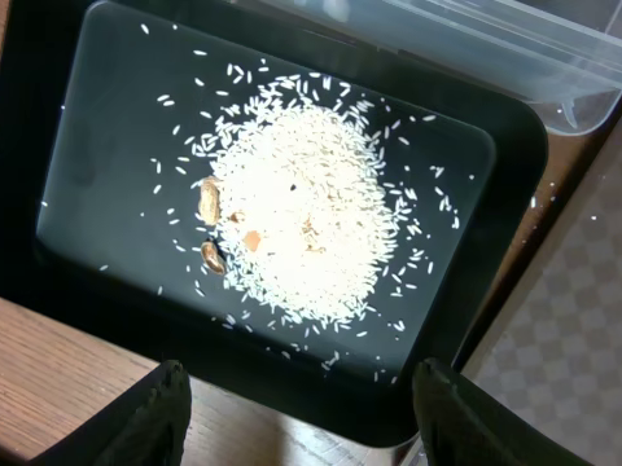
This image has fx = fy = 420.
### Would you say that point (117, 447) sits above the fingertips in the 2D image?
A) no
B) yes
A) no

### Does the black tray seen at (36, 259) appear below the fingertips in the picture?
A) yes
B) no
B) no

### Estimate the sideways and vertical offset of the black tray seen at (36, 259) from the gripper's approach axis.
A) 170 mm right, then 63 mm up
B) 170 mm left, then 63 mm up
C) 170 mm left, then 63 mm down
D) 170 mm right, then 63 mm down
C) 170 mm left, then 63 mm down

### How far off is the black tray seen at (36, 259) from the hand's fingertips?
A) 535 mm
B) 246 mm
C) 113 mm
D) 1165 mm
B) 246 mm

